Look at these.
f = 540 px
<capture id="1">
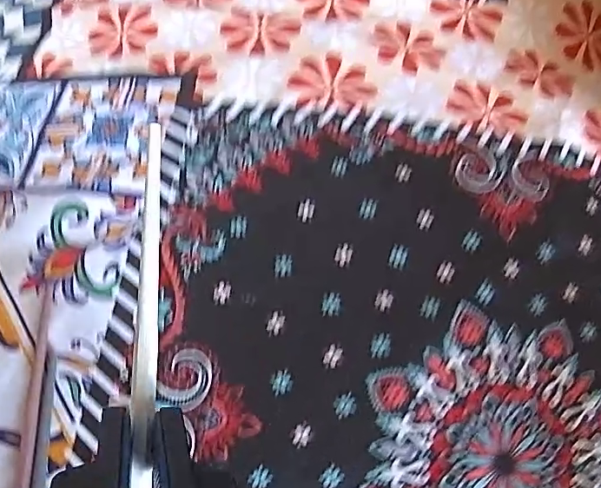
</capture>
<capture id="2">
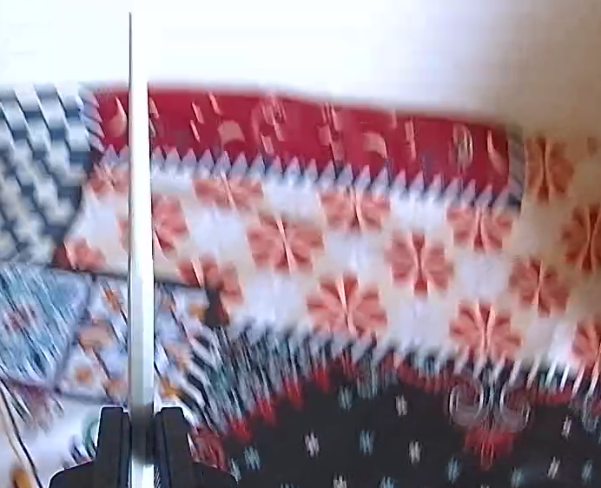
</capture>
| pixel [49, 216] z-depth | 11.6 inches |
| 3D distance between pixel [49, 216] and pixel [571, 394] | 12.1 inches |
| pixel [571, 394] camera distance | 9.5 inches |
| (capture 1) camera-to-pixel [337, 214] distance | 8.1 inches |
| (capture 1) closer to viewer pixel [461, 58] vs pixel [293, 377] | Pixel [293, 377] |
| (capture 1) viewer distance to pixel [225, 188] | 8.3 inches |
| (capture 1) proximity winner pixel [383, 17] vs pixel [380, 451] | Pixel [380, 451] |
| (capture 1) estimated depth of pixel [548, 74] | 9.9 inches |
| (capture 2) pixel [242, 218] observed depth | 11.6 inches |
